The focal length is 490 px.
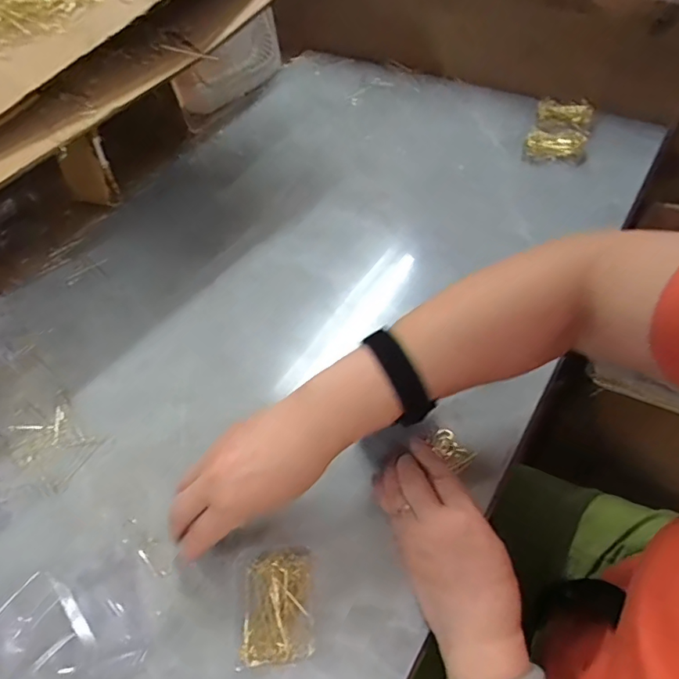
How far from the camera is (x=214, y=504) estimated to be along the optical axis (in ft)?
1.104

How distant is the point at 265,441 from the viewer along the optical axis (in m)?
0.343

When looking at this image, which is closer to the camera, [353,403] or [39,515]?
[353,403]

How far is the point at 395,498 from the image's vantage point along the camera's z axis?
15.12 inches

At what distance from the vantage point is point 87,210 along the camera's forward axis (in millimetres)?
691

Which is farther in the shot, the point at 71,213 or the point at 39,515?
the point at 71,213

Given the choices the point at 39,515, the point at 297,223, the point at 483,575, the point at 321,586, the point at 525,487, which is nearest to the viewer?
the point at 483,575

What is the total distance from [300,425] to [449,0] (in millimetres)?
729

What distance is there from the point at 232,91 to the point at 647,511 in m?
0.868

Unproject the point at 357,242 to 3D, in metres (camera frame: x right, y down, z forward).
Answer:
(0.022, -0.120, 0.610)

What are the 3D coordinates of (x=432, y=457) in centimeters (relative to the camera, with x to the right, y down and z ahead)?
(7.3, 9.3, 39.1)

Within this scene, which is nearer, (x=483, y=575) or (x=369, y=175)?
(x=483, y=575)

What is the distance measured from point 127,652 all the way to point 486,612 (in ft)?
0.858

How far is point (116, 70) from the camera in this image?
493 millimetres

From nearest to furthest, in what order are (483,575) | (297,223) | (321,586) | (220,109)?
(483,575) → (321,586) → (297,223) → (220,109)

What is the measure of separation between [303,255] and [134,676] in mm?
441

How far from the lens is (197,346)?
1.706 feet

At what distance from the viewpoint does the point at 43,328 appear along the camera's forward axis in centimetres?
55.9

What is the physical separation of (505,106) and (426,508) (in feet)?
2.033

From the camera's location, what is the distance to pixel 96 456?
0.459m

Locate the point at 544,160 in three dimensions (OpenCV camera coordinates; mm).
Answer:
(278, -242, 668)

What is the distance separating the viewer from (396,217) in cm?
61.6

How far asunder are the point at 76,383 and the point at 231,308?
0.176m
